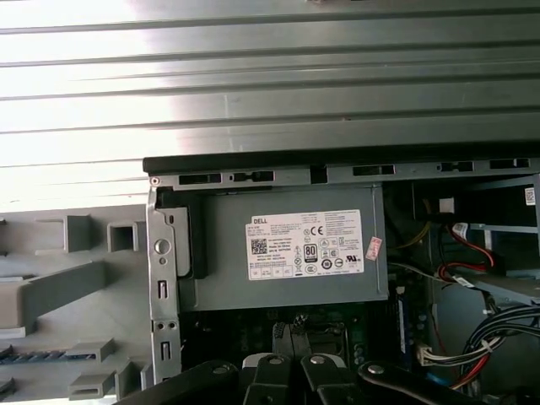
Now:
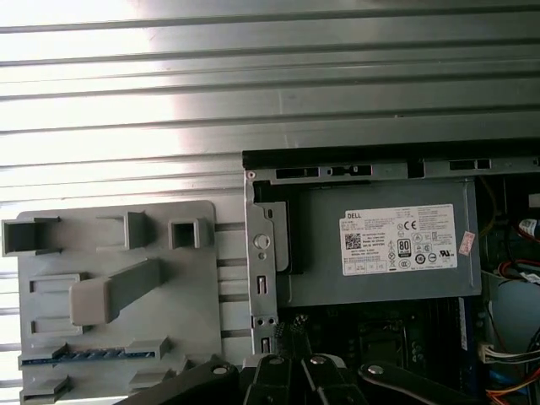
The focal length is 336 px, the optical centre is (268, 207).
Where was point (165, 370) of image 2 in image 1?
[110, 372]
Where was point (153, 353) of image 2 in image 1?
[93, 356]
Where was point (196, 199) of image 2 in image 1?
[141, 202]
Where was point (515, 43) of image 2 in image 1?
[461, 47]
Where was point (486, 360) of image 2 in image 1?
[424, 363]
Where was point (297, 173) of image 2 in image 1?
[200, 179]
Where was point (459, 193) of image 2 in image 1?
[366, 199]
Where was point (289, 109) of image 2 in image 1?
[235, 112]
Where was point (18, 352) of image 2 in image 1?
out of view
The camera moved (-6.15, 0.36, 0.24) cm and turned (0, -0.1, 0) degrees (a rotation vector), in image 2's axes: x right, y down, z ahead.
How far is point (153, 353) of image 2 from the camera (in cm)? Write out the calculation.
In image 1: (93, 356)
Lens distortion: small
Without the rotation = (93, 356) rotated by (0, 0.1, 0) degrees = (94, 356)
Disparity in x = 94 - 153 = -59 px
Pixels from centre = 94 - 268 = -174 px
Depth = (focal length × move right - pixels from centre × move ahead) / disparity = (336 × (-6.15) - (-174) × 0.24) / (-59) = (-2066.4 - (-41.76)) / (-59) = -2024.64 / (-59) = 34.3 cm
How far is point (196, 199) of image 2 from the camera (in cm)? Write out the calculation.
In image 1: (141, 202)
Lens distortion: small
Without the rotation = (141, 202) rotated by (0, 0.1, 0) degrees = (142, 202)
Disparity in x = 142 - 196 = -54 px
Pixels from centre = 142 - 268 = -126 px
Depth = (focal length × move right - pixels from centre × move ahead) / disparity = (336 × (-6.15) - (-126) × 0.24) / (-54) = (-2066.4 - (-30.24)) / (-54) = -2036.16 / (-54) = 37.7 cm
